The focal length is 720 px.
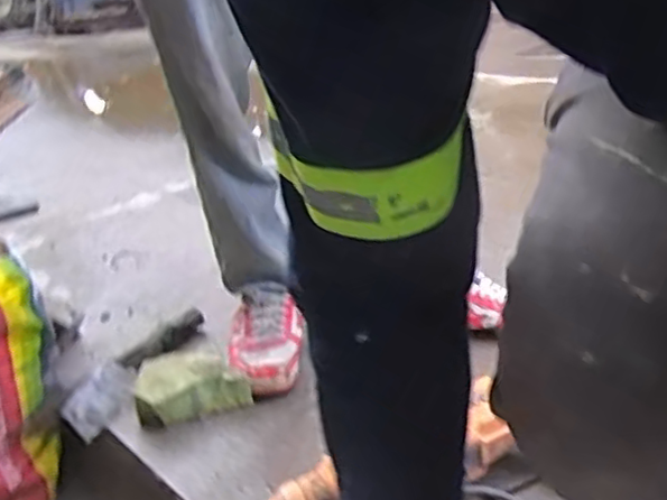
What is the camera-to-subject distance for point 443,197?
12.55 inches

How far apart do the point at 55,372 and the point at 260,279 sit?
1.102 ft

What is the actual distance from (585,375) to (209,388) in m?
0.809

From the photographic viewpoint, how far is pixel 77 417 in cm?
105.1

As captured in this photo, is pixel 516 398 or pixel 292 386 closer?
pixel 516 398

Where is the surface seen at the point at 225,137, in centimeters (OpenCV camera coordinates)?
(-15.1, -16.0, 100.8)

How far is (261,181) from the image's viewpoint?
111.9 centimetres

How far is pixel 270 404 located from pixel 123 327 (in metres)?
0.444

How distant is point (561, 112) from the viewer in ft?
1.394

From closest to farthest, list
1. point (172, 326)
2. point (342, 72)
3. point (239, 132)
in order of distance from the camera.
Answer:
point (342, 72) < point (239, 132) < point (172, 326)

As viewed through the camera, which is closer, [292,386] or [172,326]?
[292,386]

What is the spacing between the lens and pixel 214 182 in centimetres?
104.3

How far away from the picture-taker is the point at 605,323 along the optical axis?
29.2cm

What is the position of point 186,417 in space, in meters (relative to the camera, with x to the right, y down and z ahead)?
(-0.201, 0.229, 1.025)

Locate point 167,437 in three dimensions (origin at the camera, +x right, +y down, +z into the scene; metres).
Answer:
(-0.222, 0.250, 1.003)

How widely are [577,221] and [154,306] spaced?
121.6 cm

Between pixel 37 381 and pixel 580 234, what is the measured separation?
0.952m

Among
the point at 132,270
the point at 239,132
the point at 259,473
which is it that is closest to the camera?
the point at 259,473

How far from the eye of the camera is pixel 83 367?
1219mm

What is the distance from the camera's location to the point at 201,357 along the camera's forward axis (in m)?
1.104

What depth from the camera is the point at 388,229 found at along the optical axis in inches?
12.72

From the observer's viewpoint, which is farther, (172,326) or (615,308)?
(172,326)

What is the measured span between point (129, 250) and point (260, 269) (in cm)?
72.3
